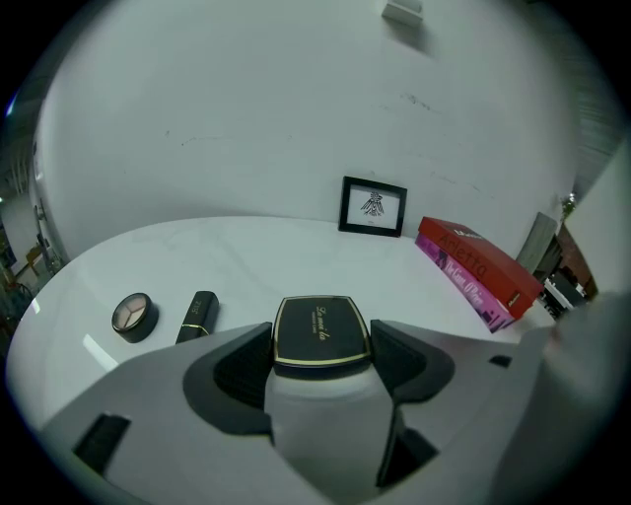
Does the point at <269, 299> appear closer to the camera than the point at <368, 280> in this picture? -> Yes.
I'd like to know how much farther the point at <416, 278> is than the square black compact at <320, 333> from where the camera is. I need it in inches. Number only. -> 4.1
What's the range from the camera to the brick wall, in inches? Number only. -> No brick wall visible.
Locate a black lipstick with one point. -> <198, 317>
